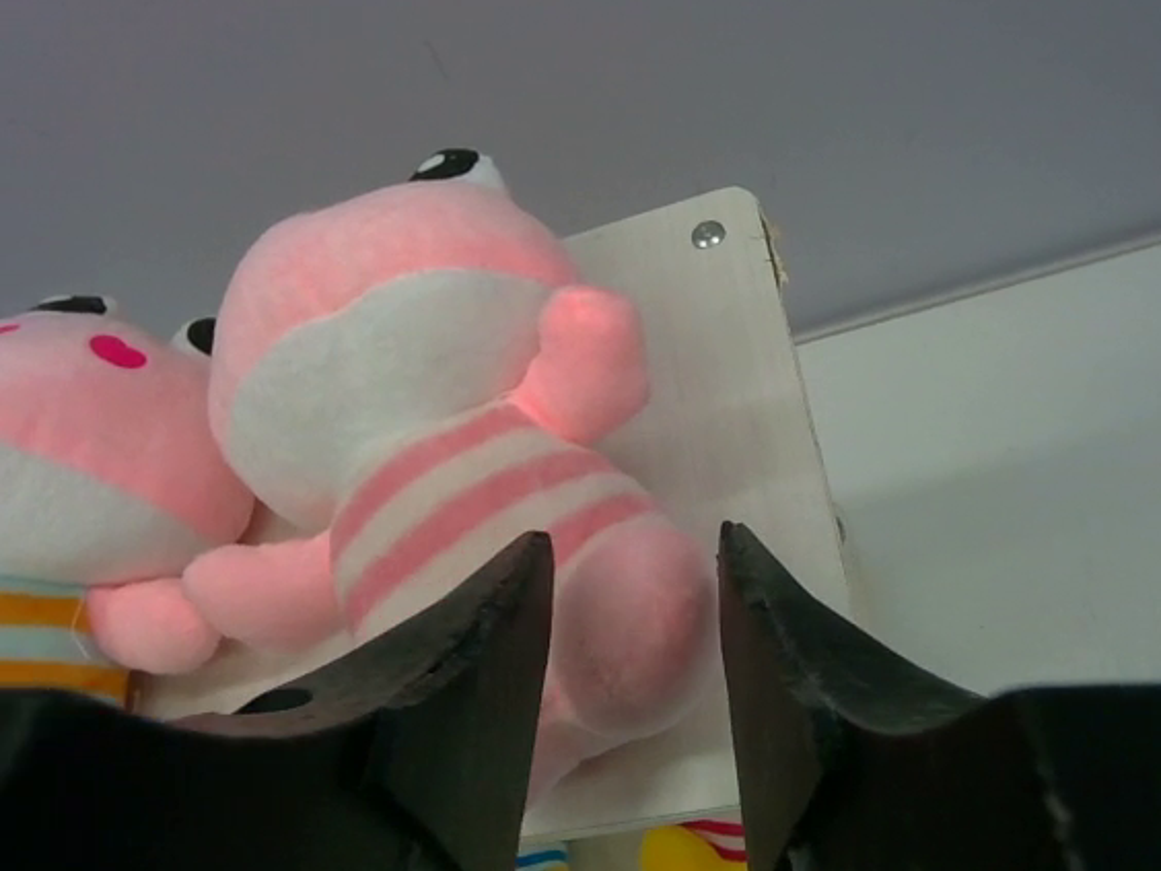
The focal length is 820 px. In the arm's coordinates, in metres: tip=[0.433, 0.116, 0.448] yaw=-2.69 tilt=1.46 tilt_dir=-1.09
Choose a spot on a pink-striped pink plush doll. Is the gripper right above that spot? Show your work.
Pink-striped pink plush doll: pixel (423, 373)
Going straight down, the gripper lands at: (648, 562)
Offset right in the picture ≈ -0.051 m
Offset up in the picture ≈ 0.049 m
Picture right, in the arm's axes = (cos(yaw), sin(yaw)) = (cos(-2.69), sin(-2.69)) = (-0.900, -0.436)
Picture up, in the arm's axes = (-sin(yaw), cos(yaw)) = (0.436, -0.900)
Move = offset right × picture right + offset up × picture up = -0.051 × (-0.900, -0.436) + 0.049 × (0.436, -0.900) = (0.067, -0.022) m
Goal = tip + move = (0.433, 0.116) + (0.067, -0.022) = (0.500, 0.094) m
Length of the move = √(0.067² + (-0.022)²) = 0.071 m
Lined up (within 0.02 m)? 0.071 ≥ 0.02, so no
